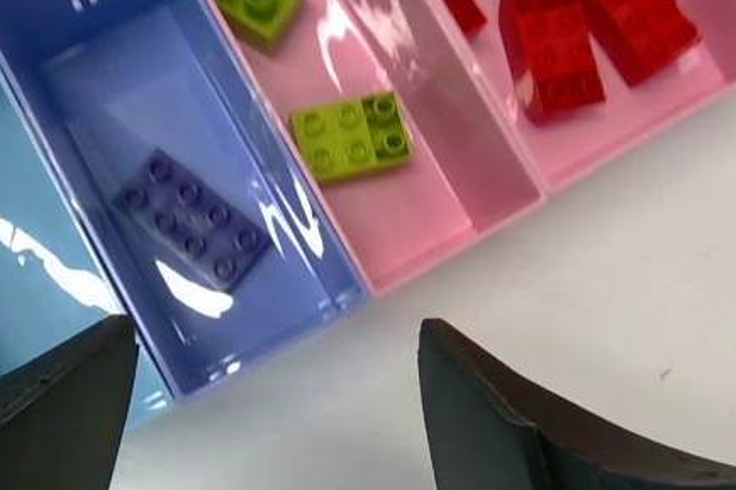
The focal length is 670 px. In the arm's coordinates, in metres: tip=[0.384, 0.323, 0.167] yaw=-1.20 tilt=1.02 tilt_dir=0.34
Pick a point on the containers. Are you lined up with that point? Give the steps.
Containers: at (251, 100)
Spot straight below the gripper: (270, 339)
Offset right in the image: about -0.008 m
Offset up in the image: about 0.085 m
Image right, in the arm's axes = (cos(yaw), sin(yaw)) = (cos(-1.20), sin(-1.20)) = (0.362, -0.932)
Image up, in the arm's axes = (-sin(yaw), cos(yaw)) = (0.932, 0.362)
Move = offset right * image right + offset up * image up = -0.008 * (0.362, -0.932) + 0.085 * (0.932, 0.362) = (0.076, 0.038) m
New position = tip + move = (0.384, 0.323) + (0.076, 0.038) = (0.460, 0.361) m
Length of the move = sqrt(0.076^2 + 0.038^2) = 0.085 m
Lined up (within 0.02 m)? 0.085 >= 0.02, so no
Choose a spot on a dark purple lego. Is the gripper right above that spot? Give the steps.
Dark purple lego: at (192, 222)
Spot straight below the gripper: (270, 339)
Offset right in the image: about -0.034 m
Offset up in the image: about 0.050 m
Image right, in the arm's axes = (cos(yaw), sin(yaw)) = (cos(-1.20), sin(-1.20)) = (0.362, -0.932)
Image up, in the arm's axes = (-sin(yaw), cos(yaw)) = (0.932, 0.362)
Move = offset right * image right + offset up * image up = -0.034 * (0.362, -0.932) + 0.050 * (0.932, 0.362) = (0.034, 0.050) m
New position = tip + move = (0.384, 0.323) + (0.034, 0.050) = (0.418, 0.373) m
Length of the move = sqrt(0.034^2 + 0.050^2) = 0.060 m
Lined up (within 0.02 m)? 0.060 >= 0.02, so no
